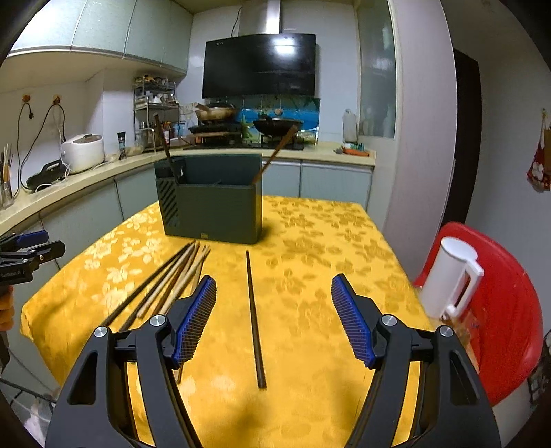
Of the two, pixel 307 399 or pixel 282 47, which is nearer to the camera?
pixel 307 399

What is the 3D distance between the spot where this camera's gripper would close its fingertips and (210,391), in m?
0.136

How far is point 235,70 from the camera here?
123.1 cm

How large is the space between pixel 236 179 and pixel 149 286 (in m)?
0.247

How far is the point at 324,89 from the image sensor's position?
1.318 m

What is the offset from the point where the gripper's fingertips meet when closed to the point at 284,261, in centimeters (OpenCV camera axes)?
(1.8, 2.3, 22.7)

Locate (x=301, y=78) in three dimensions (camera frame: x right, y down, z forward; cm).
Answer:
(19.2, -102.7, 121.0)

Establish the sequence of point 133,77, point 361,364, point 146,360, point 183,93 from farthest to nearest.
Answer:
point 183,93 > point 133,77 > point 361,364 > point 146,360

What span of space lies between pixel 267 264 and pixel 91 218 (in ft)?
2.662

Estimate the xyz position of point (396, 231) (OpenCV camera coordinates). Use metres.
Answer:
(0.554, 0.024, 0.840)

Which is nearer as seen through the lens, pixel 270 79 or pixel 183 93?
pixel 270 79

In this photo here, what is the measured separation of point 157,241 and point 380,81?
121.7cm

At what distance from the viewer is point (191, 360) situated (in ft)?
0.585

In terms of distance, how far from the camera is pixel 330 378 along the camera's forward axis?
16.7 centimetres

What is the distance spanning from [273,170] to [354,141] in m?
0.693

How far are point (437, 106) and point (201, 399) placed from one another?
1.089 meters

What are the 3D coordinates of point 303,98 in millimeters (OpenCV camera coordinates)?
(228, -960, 1377)

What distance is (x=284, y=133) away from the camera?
1.235 meters

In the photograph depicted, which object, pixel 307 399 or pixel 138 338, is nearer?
pixel 138 338

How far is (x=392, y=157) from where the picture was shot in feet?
2.485

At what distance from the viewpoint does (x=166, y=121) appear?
1429mm

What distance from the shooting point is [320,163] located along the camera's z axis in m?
1.046

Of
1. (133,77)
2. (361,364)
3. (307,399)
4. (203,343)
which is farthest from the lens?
(133,77)

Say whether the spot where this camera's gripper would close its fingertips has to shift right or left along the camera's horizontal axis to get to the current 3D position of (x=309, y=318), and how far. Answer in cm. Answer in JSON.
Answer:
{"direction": "right", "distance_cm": 4.3}

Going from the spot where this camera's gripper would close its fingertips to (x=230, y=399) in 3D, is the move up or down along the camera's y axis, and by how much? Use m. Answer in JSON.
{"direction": "down", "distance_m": 0.123}

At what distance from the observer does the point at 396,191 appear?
0.772m

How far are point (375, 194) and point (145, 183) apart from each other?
3.977 ft
